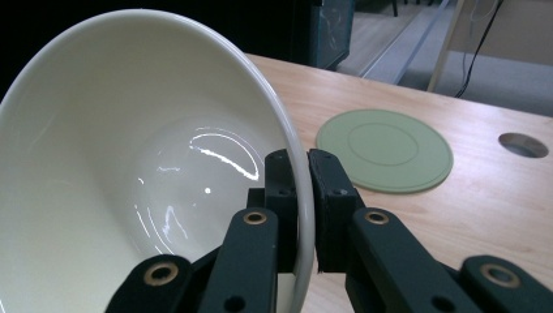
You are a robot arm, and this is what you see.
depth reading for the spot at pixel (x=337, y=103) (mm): 433
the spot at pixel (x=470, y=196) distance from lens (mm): 288
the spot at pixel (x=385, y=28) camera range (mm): 2603
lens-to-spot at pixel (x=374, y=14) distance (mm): 2923
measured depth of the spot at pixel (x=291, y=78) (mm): 504
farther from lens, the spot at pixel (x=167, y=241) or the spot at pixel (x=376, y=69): spot at pixel (x=376, y=69)
